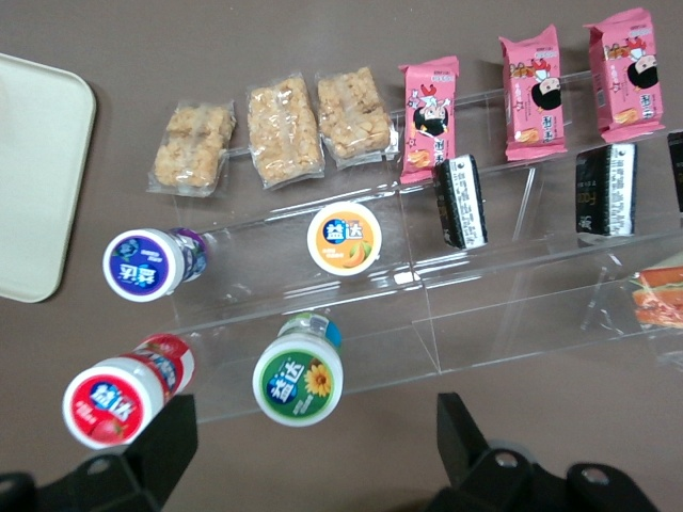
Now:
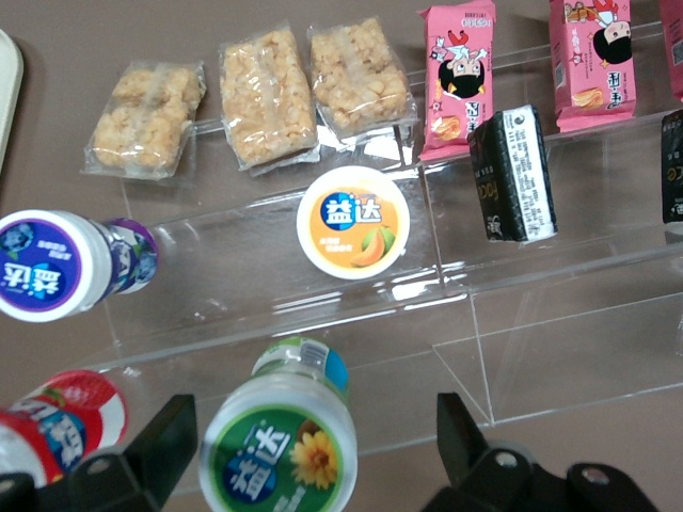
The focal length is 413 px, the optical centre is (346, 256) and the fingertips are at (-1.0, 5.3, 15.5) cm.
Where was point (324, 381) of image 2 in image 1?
[324, 339]
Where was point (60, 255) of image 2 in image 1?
[155, 259]
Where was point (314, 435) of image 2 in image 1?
[317, 366]
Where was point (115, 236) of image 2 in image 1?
[182, 243]
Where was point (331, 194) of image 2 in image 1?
[330, 220]
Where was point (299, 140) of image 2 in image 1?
[308, 166]
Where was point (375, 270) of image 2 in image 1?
[358, 269]
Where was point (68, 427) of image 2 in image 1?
[167, 366]
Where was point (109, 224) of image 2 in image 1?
[175, 234]
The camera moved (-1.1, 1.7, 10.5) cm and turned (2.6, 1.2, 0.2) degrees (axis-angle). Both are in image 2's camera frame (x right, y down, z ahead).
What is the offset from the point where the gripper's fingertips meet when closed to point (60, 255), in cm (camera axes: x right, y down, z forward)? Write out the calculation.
Match in image 1: (155, 259)
Lens distortion: small
Corrected for the turn = (155, 259) rotated by (-2.6, -1.2, -0.2) degrees = (144, 279)
Shift in x = 144 - 60 = 84 px
Pixels from centre = 144 - 346 = -202 px
Depth = (focal length × move right - pixels from centre × move ahead) / shift = (413 × (-1.1) - (-202) × 10.5) / 84 = (-454.3 - (-2121)) / 84 = 1666.7 / 84 = 19.8 cm
Right of the camera ≈ -13.9 cm
Down from the camera ≈ -0.1 cm
From the fingertips = (right, down, depth) - fingertips = (-13.9, -0.1, 19.8) - (-1.0, 5.3, 15.5) = (-12.9, -5.4, 4.3) cm
Would closing now pinch that exact spot? no
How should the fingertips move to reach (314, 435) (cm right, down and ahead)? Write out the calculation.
Match in image 1: (317, 366)
Lens distortion: small
Corrected for the turn = (317, 366) rotated by (-2.6, -1.2, -0.2) degrees = (308, 387)
Shift in y = 387 - 435 = -48 px
Pixels from centre = 387 - 256 = 131 px
Depth = (focal length × move down - pixels from centre × move ahead) / shift = (413 × 1.7 - 131 × 10.5) / (-48) = (702.1 - 1375.5) / (-48) = -673.4 / (-48) = 14.0 cm
Right of the camera = (x - centre x) × depth / focal length = (314 - 346) × 14.0 / 413 = -1.1 cm
Down from the camera = (y - centre y) × depth / focal length = (435 - 256) × 14.0 / 413 = 6.1 cm
From the fingertips = (right, down, depth) - fingertips = (-1.1, 6.1, 14.0) - (-1.0, 5.3, 15.5) = (-0.1, 0.8, -1.5) cm
Would closing now pinch that exact spot? yes
